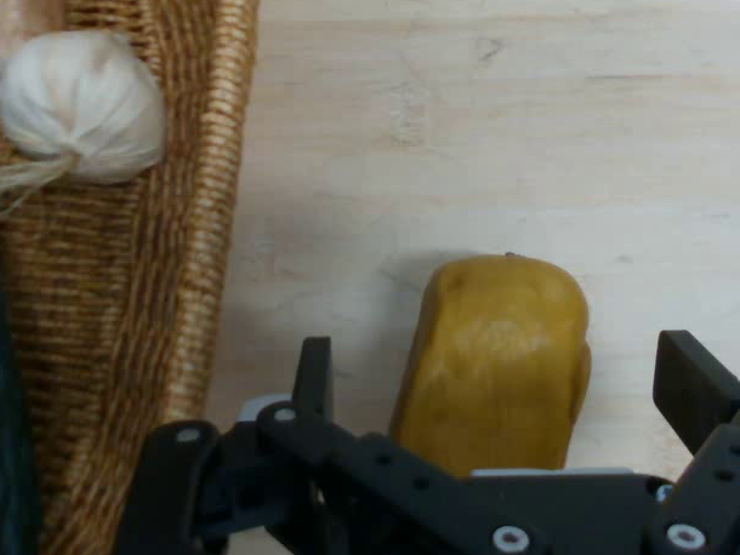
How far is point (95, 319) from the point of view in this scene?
9.66 inches

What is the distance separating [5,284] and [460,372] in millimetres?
156

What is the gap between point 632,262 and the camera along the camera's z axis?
0.836ft

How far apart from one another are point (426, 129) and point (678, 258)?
0.324ft

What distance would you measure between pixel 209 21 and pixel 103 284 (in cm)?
9.7

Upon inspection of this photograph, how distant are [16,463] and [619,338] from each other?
7.30 inches

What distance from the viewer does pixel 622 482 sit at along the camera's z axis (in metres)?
0.114

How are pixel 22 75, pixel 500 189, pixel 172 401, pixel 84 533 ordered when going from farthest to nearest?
1. pixel 500 189
2. pixel 84 533
3. pixel 22 75
4. pixel 172 401

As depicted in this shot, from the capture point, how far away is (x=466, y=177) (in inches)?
10.27

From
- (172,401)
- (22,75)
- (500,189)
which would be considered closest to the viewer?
(172,401)

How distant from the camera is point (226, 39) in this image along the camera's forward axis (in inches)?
7.36

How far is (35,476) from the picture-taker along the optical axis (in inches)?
7.25

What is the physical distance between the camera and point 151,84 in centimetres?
22.7

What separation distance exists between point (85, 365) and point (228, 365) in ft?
0.151

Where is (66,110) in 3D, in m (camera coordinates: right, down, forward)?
(-0.088, -0.048, 0.214)

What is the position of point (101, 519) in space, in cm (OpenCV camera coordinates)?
(-8.5, 7.7, 23.5)

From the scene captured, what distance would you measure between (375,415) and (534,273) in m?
0.074

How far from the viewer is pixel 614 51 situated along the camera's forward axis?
26.8 centimetres

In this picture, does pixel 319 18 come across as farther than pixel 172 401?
Yes

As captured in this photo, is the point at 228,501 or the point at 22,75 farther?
the point at 22,75

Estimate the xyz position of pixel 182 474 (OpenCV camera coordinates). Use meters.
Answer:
(-0.030, 0.031, 0.117)

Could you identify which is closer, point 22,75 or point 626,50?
point 22,75

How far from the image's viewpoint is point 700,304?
0.252 meters
